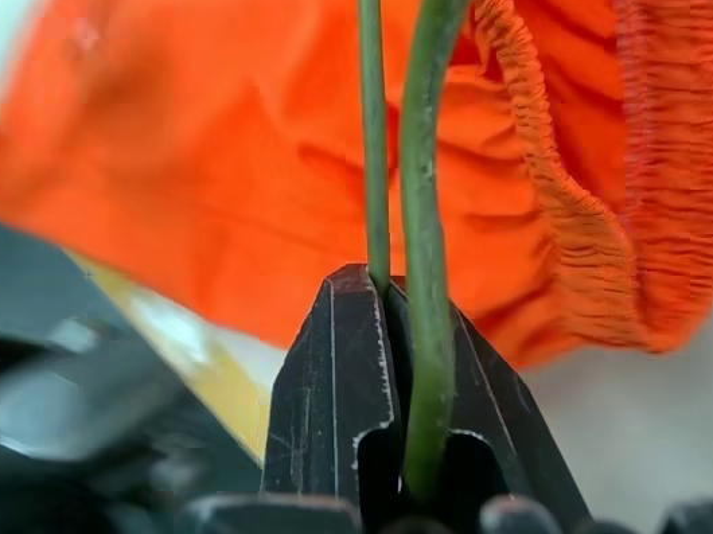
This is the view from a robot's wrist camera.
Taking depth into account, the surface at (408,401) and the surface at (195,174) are 18.0 cm apart.
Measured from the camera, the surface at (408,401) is 6.5 cm away.
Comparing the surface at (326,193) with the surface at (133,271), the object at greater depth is the surface at (133,271).
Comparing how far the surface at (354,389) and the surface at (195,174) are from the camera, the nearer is the surface at (354,389).
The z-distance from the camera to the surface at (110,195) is 23.5 cm.
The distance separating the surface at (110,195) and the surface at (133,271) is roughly 3.7 cm.
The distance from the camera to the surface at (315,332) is 7.1 cm.
